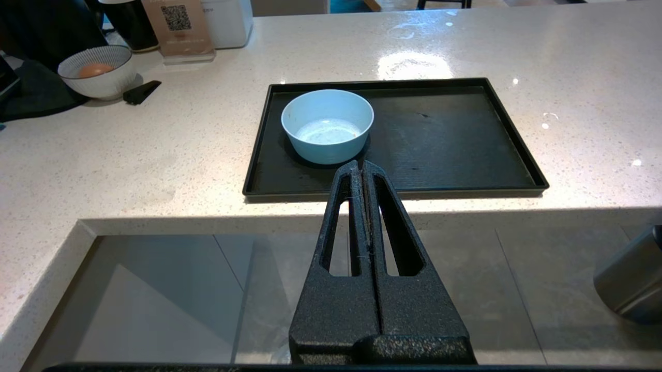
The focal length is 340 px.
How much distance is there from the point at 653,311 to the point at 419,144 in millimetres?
1129

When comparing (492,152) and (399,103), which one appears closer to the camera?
(492,152)

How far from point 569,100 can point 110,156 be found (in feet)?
2.318

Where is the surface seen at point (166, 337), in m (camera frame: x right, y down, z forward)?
(-0.302, 0.277, 0.630)

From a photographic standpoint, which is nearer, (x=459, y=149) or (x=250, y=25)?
(x=459, y=149)

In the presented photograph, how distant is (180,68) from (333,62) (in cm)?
29.3

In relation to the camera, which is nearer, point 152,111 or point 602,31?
point 152,111

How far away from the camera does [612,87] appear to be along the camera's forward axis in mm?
549

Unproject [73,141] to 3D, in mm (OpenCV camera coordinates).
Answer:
(-382, -75, 505)

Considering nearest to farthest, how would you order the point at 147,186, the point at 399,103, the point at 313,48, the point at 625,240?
the point at 147,186 → the point at 399,103 → the point at 313,48 → the point at 625,240

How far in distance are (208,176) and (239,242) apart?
66.9 centimetres

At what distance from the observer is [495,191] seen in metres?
0.400

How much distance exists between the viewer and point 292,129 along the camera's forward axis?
46.1 cm

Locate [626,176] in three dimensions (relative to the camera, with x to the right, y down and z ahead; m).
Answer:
(0.380, -0.018, 0.417)

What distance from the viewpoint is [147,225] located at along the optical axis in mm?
413

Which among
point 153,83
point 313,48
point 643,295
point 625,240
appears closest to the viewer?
point 153,83

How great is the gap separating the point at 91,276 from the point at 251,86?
1.233ft

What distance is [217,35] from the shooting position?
660 mm

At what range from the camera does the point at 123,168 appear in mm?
460

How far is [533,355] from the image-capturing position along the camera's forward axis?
1015mm

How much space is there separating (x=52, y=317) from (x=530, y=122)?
67.8 cm

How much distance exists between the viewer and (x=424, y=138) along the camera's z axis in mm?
471

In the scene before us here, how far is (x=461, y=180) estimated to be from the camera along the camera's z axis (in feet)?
1.359
